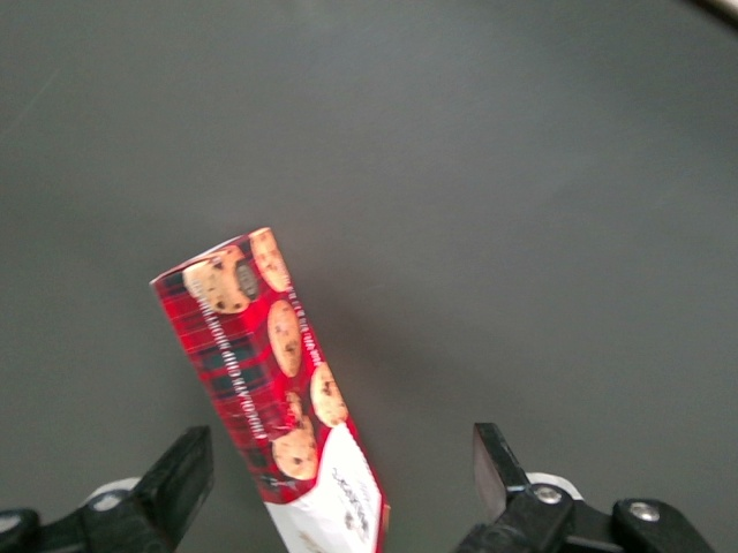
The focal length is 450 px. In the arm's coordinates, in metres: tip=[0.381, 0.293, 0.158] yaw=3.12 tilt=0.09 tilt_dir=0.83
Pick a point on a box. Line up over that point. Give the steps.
Box: at (265, 369)
Going straight down, the gripper lands at: (366, 307)
Gap right in the picture ≈ -0.049 m
Gap up in the picture ≈ -0.010 m
Picture right, in the arm's axes = (cos(yaw), sin(yaw)) = (cos(3.12), sin(3.12)) = (-1.000, 0.022)
Picture up, in the arm's axes = (-sin(yaw), cos(yaw)) = (-0.022, -1.000)
Move = gap right × picture right + gap up × picture up = -0.049 × (-1.000, 0.022) + (-0.010) × (-0.022, -1.000) = (0.049, 0.009) m
Goal = tip + move = (0.381, 0.293) + (0.049, 0.009) = (0.430, 0.302) m
Distance to move = √(0.049² + 0.009²) = 0.050 m
Lined up before moving (within 0.02 m)? 0.050 ≥ 0.02, so no
